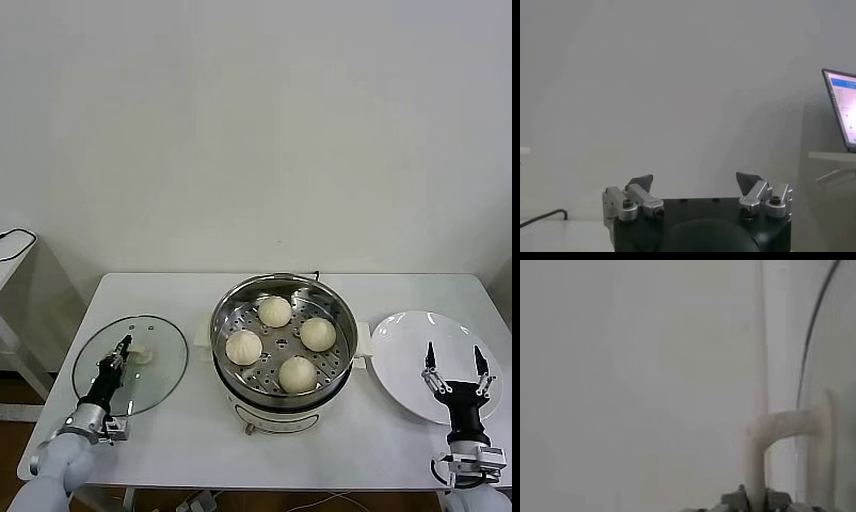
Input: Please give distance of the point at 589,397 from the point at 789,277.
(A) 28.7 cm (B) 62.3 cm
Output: (A) 28.7 cm
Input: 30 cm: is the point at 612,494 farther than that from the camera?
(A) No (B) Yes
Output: (B) Yes
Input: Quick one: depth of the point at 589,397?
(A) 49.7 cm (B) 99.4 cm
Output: (A) 49.7 cm
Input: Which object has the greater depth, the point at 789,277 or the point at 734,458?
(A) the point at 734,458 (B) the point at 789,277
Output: (A) the point at 734,458
